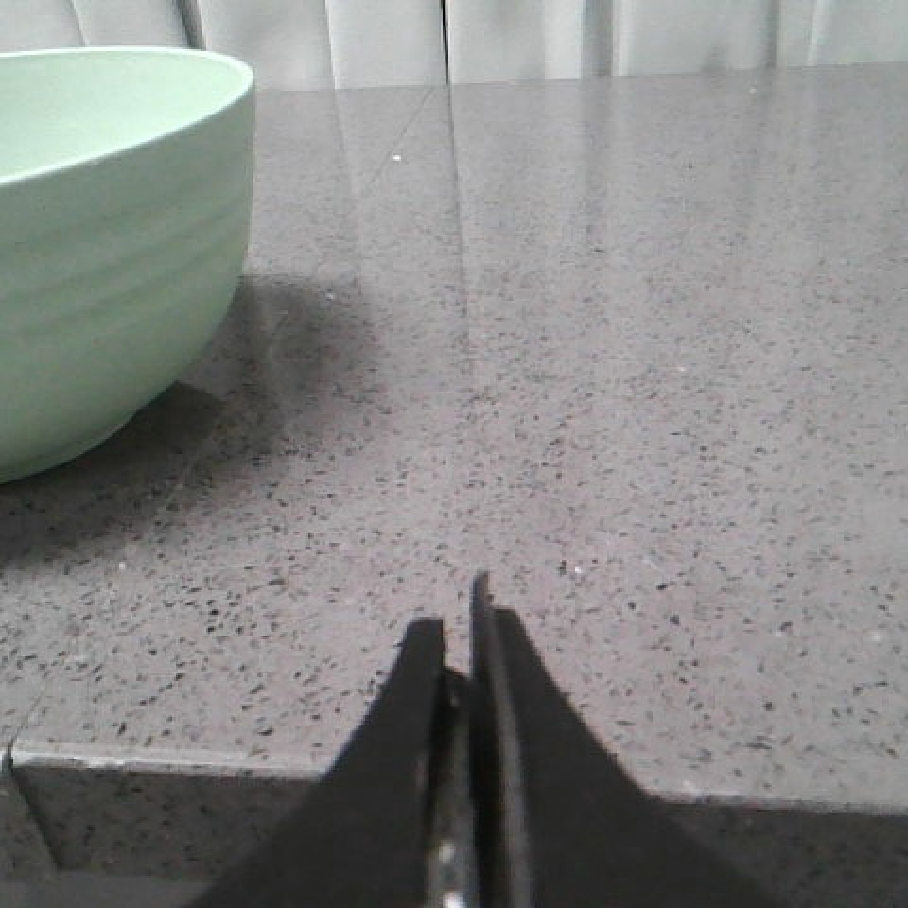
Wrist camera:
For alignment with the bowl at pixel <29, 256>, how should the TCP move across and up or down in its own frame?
Move 3.8 in to the left and 1.3 in up.
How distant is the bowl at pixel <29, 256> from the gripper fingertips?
The gap is 6.0 in.
